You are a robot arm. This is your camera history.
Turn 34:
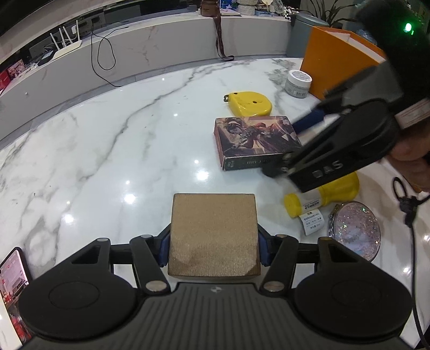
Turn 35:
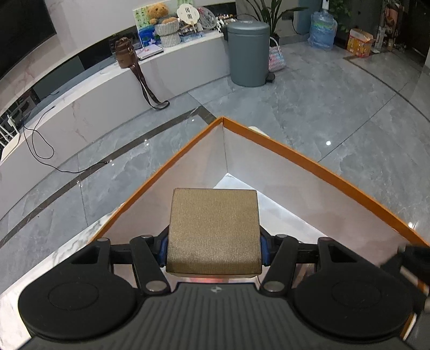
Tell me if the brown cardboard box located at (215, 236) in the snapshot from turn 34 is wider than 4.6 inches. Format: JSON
{"result": false}
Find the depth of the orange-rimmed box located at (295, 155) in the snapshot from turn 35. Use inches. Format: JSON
{"result_in": 7.3}
